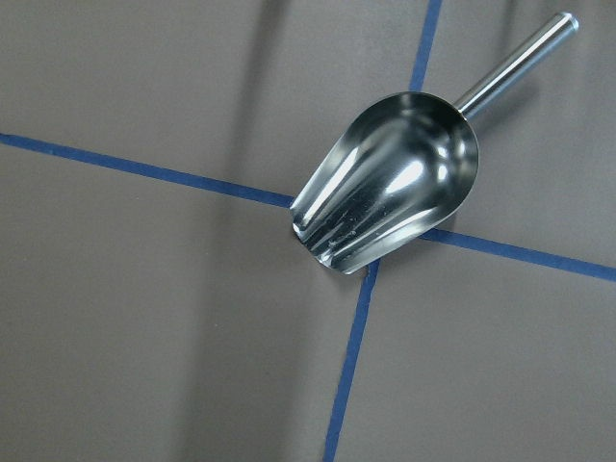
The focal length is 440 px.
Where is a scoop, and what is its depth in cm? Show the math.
Pixel: (398, 172)
Opposite edges: (400, 92), (477, 169)
Size in the image = √((477 − 400)² + (169 − 92)²) = 109 px
True size ≈ 7.6 cm
Distance = focal length × true size / size in the image = 440 × 7.6 / 109 = 30.7 cm
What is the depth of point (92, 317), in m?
0.371
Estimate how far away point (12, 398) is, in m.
0.373
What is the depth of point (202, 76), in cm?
37.0
